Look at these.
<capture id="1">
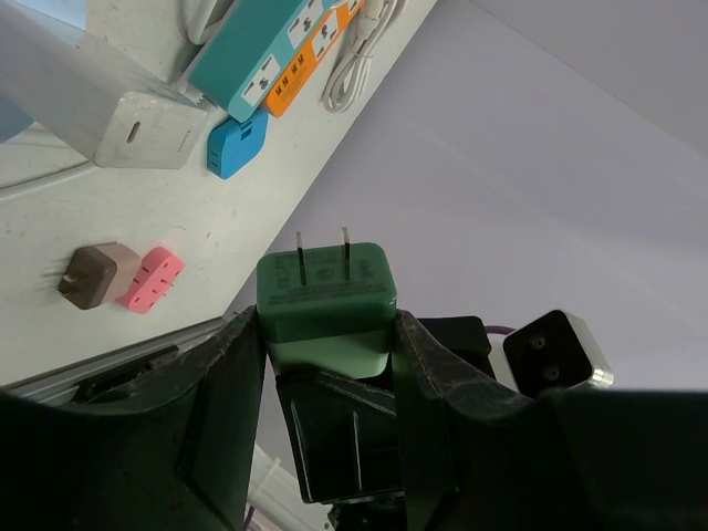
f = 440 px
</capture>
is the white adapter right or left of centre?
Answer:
left
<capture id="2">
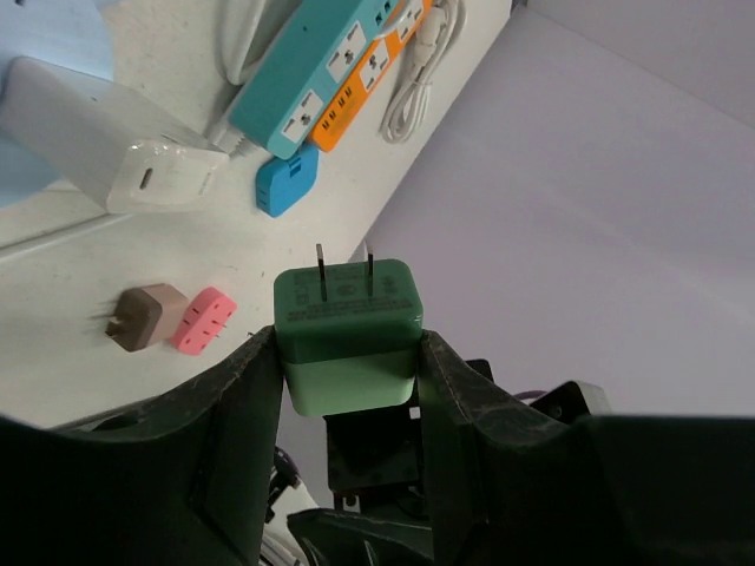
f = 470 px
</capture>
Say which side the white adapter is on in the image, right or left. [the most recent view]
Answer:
left
